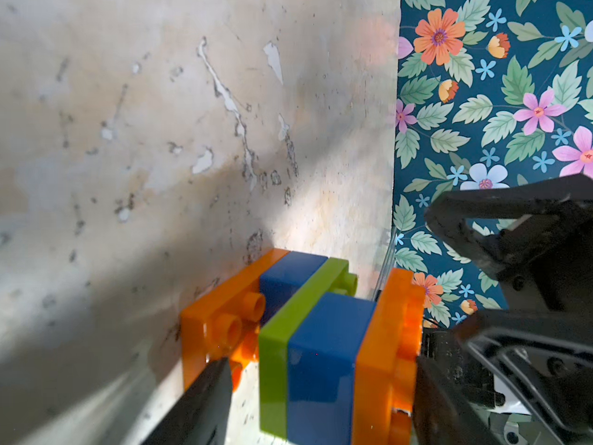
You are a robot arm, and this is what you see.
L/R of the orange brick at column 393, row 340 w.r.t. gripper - Right
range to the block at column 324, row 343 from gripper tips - 0.017 metres
